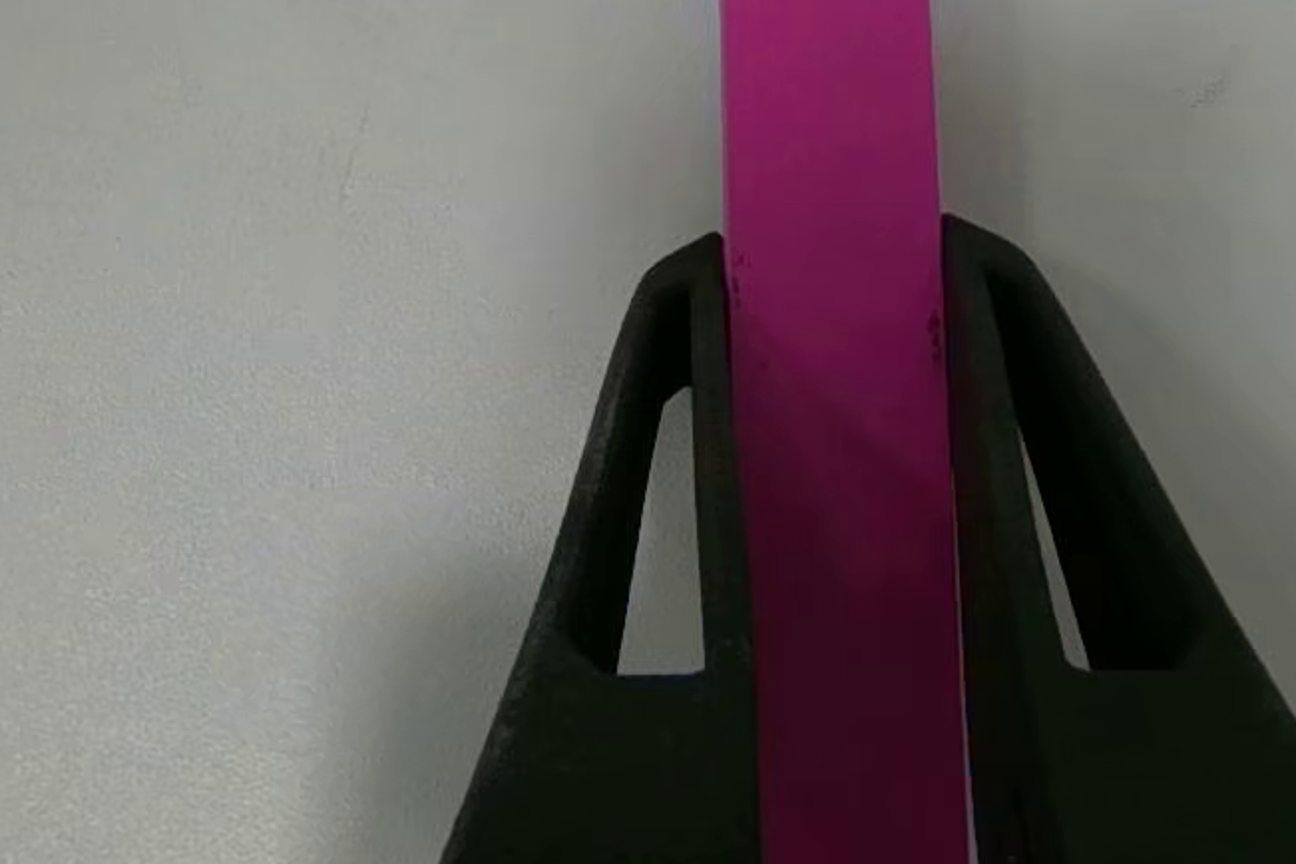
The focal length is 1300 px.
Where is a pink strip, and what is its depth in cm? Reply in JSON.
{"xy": [835, 198], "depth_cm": 12.1}
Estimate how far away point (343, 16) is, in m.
0.13
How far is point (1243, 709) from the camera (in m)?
0.08
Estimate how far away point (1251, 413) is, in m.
0.13
